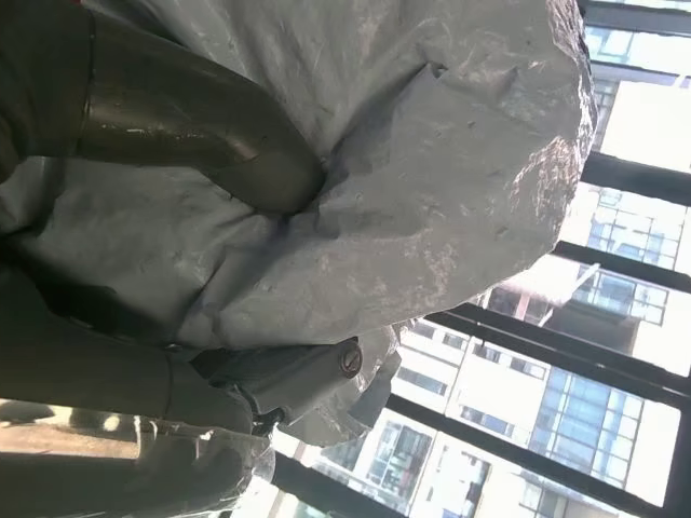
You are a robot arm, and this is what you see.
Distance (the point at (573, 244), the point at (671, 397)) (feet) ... 3
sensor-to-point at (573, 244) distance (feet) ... 9
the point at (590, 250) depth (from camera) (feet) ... 9
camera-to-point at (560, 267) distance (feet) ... 9
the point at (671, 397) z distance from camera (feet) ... 8
